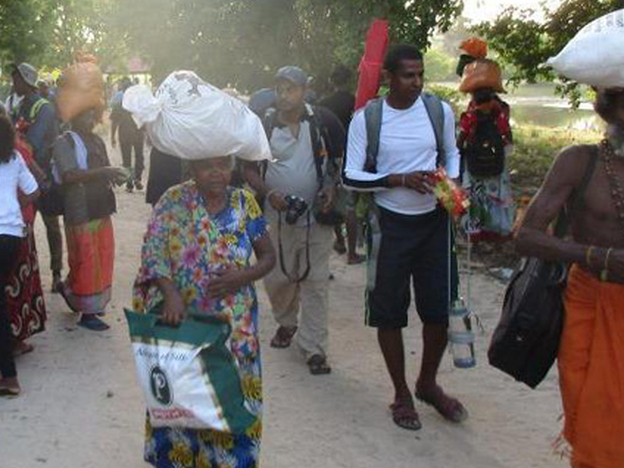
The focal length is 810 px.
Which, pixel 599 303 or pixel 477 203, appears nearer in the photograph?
pixel 599 303

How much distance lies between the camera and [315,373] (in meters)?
5.56

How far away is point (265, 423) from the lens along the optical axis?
4791mm

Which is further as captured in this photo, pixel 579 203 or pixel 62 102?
pixel 62 102

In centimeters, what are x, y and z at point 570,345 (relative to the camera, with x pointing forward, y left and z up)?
(325, -100, -43)

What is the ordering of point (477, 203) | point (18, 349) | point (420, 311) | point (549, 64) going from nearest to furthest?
point (549, 64), point (420, 311), point (18, 349), point (477, 203)

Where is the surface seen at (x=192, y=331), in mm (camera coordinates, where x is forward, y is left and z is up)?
(3243, 481, -392)

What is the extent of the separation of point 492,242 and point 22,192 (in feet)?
17.7

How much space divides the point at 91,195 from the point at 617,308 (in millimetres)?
4228

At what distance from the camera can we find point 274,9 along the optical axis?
2165cm

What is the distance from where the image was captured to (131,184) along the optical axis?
1296 cm

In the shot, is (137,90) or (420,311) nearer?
(137,90)

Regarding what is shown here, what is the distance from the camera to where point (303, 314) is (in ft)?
18.6

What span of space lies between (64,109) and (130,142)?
25.5 feet

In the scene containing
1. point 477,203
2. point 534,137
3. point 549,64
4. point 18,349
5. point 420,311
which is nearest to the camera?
point 549,64

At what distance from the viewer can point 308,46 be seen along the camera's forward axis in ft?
72.1

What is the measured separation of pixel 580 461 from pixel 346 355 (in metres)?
2.90

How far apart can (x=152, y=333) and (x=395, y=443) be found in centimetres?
182

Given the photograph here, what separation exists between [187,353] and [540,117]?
1461 inches

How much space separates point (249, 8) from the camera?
71.8 ft

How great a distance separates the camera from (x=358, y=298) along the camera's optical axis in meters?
7.44

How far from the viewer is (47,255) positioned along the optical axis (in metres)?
8.87

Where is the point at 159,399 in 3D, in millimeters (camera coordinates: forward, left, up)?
(3313, 624, -677)
